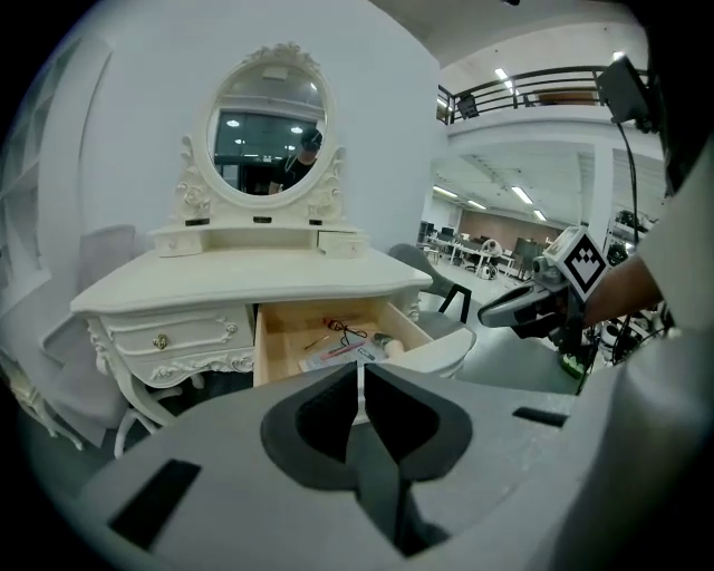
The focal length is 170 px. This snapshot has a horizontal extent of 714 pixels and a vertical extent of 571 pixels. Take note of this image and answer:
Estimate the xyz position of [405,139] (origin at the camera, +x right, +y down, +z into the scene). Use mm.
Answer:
(230, -713, 680)

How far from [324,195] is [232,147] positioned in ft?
1.343

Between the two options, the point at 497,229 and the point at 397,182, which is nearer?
the point at 397,182

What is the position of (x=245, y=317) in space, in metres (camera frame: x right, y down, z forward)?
(-0.237, 0.074, 0.308)

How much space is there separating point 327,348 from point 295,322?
127 mm

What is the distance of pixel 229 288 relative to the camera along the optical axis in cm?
27.3

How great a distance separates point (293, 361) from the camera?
1.002 feet

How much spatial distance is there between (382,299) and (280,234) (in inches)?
16.00

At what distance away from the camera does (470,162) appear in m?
2.570

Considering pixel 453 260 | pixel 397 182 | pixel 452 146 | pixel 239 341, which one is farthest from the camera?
pixel 453 260

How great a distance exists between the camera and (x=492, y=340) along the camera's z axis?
2.233 feet

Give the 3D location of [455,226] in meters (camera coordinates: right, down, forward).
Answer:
(3.243, -1.858, 5.086)

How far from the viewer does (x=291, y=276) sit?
1.196ft

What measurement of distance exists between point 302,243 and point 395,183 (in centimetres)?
54.9

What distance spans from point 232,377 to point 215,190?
602 mm

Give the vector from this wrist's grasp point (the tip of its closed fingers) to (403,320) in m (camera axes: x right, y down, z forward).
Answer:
(0.094, 0.038, 0.272)

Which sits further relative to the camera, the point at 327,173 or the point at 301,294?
the point at 327,173

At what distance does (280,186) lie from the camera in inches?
22.46

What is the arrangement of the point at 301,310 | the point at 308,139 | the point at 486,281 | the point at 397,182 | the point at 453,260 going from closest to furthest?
the point at 301,310
the point at 308,139
the point at 397,182
the point at 486,281
the point at 453,260

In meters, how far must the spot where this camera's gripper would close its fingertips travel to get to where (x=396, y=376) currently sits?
0.029

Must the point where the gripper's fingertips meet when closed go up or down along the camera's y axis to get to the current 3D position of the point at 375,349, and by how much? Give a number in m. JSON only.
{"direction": "down", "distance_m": 0.100}

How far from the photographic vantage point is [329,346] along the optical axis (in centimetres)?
35.6

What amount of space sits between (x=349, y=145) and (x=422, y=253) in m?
0.667

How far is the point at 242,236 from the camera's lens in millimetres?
509

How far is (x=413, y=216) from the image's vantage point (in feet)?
2.924

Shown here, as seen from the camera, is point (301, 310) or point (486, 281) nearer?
point (301, 310)

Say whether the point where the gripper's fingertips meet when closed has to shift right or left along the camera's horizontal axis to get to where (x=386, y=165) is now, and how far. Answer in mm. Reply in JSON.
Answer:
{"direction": "right", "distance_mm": 119}
